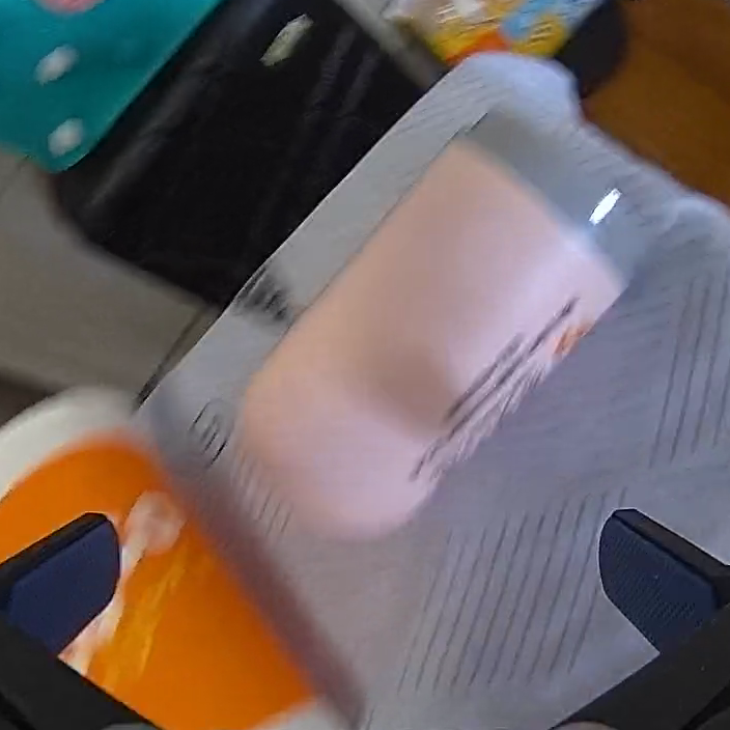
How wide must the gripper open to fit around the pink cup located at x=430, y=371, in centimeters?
5.5
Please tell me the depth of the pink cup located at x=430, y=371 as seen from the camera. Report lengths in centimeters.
18.3
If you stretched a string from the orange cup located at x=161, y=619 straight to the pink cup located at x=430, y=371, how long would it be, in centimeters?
9.8
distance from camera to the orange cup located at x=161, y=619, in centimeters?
19.5
